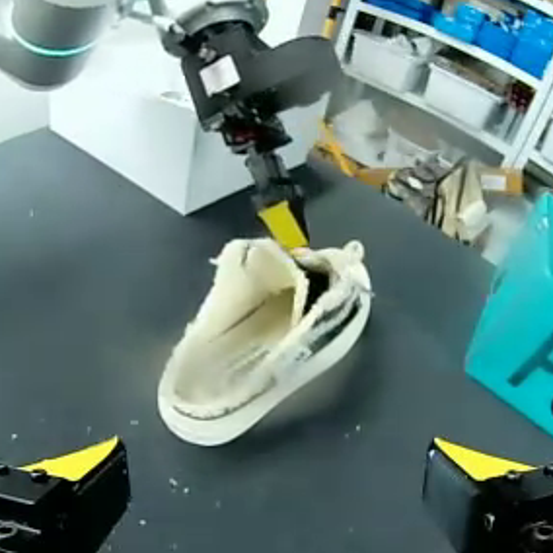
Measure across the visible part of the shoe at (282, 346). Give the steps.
Real size ≈ 11.5 cm
Edge pixels: (199, 308), (330, 368)
Size in pixels = √((330 − 199)² + (368 − 308)²) = 144 px
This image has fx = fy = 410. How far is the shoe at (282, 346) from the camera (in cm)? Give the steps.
Depth = focal length × real size ÷ size in pixels = 410 × 11.5 ÷ 144 = 32.7 cm
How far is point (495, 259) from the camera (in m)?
1.726
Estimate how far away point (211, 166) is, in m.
0.492
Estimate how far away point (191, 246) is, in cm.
47.1
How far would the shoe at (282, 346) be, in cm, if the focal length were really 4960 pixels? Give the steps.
Depth = focal length × real size ÷ size in pixels = 4960 × 11.5 ÷ 144 = 396.1 cm
